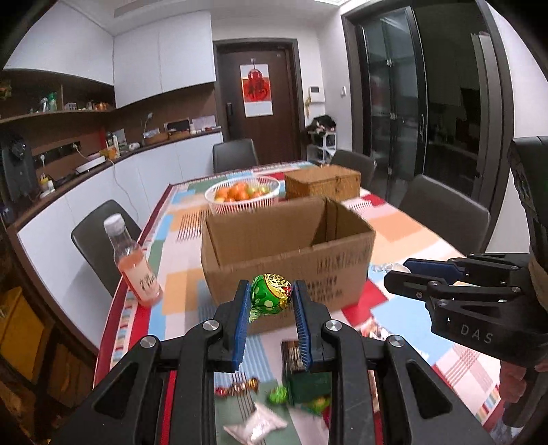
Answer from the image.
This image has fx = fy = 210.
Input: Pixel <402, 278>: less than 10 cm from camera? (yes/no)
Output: No.
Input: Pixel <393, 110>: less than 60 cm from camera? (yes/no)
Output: No.
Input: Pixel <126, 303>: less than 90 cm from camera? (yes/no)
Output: Yes.
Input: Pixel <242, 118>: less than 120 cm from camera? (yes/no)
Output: No.
